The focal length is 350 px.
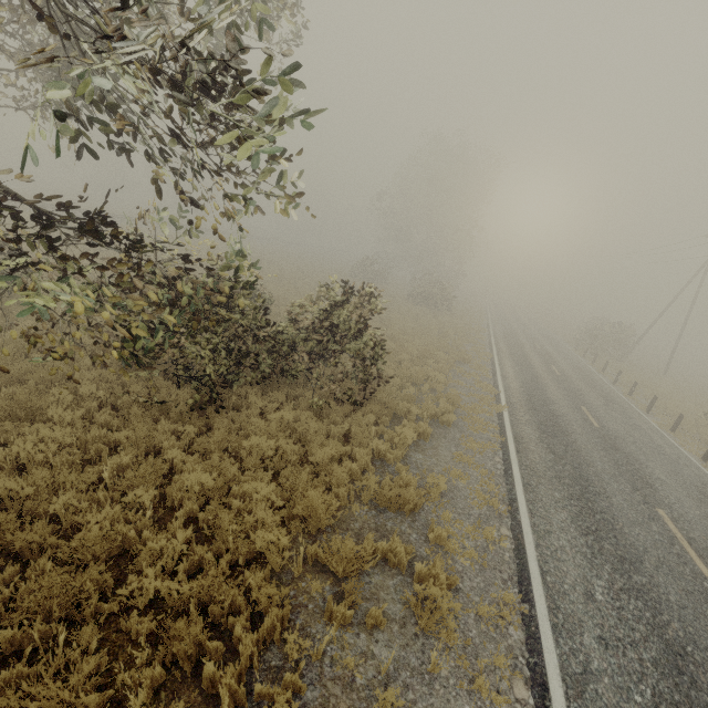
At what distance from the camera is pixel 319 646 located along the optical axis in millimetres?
4227

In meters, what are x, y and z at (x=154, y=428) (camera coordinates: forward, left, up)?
(7.43, 4.19, -1.57)

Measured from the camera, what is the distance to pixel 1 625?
3977mm

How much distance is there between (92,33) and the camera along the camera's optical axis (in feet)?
14.3

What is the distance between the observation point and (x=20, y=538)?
454 centimetres

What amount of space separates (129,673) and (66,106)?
698cm

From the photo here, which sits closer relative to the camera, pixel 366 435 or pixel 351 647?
pixel 351 647

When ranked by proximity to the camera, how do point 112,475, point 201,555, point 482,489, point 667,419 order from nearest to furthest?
point 201,555 → point 112,475 → point 482,489 → point 667,419

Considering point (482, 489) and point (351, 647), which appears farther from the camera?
point (482, 489)

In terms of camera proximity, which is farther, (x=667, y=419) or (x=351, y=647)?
(x=667, y=419)

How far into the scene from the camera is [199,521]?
5.70 meters

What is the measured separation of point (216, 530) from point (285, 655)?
1.91m

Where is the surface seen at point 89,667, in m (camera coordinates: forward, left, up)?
(3.49, 2.61, -3.09)

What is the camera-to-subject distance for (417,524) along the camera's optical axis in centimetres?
682

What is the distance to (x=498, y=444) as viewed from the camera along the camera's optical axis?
10.9m

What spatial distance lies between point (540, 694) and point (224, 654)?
398cm

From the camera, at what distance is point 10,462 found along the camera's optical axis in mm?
6008

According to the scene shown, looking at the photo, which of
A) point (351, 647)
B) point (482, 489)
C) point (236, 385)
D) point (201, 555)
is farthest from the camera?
point (236, 385)
